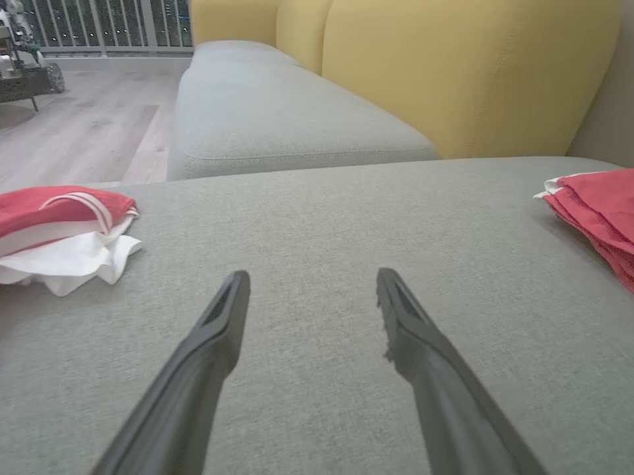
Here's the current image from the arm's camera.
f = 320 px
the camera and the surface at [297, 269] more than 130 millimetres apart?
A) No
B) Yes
B
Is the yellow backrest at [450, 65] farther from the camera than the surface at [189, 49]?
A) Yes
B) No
B
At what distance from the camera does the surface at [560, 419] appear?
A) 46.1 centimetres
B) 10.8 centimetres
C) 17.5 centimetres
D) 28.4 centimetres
C
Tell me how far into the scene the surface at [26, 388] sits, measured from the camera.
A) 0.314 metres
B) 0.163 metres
B
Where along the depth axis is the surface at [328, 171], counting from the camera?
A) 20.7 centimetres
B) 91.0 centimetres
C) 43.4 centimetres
C
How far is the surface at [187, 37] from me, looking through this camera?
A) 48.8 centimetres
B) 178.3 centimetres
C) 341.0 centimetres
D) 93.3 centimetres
C
